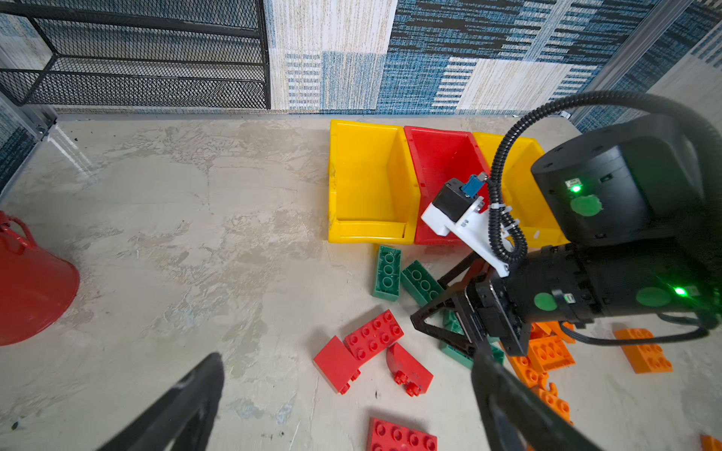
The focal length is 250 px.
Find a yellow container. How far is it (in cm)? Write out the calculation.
Location: (374, 194)
Edges: (372, 242), (375, 125)
Apparent size = √((375 − 372)² + (242 − 125)²) = 117 px
True size ≈ 18.1 cm
Depth = focal length × true size / apparent size = 250 × 18.1 / 117 = 38.7 cm
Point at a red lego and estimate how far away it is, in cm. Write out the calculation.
Location: (410, 373)
Edges: (396, 382), (416, 360)
Apparent size = √((416 − 396)² + (382 − 360)²) = 30 px
True size ≈ 3.1 cm
Depth = focal length × true size / apparent size = 250 × 3.1 / 30 = 25.8 cm
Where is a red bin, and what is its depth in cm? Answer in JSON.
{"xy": [46, 292], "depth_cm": 26.1}
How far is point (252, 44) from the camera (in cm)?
43.5
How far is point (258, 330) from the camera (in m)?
0.29
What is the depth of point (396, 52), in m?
0.50
